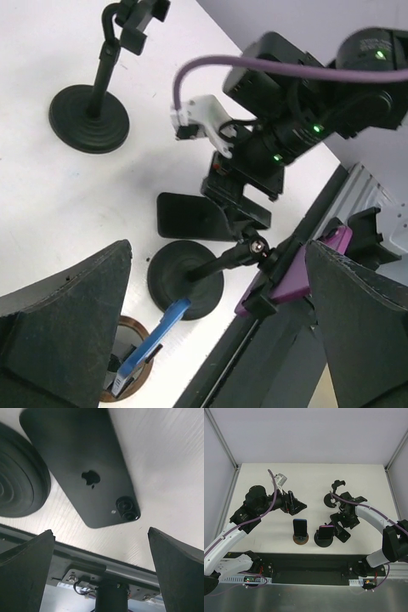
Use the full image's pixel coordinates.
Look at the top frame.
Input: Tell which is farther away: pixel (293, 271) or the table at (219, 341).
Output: The table at (219, 341).
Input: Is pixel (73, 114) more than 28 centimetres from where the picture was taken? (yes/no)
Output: Yes.
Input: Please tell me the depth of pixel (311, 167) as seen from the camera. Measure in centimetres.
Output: Approximately 70.0 centimetres.
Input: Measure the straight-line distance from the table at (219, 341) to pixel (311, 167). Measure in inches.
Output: Approximately 16.3 inches.
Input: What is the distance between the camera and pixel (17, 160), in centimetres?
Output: Approximately 43.5 centimetres.
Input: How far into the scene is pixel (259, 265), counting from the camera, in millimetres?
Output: Approximately 328 millimetres.
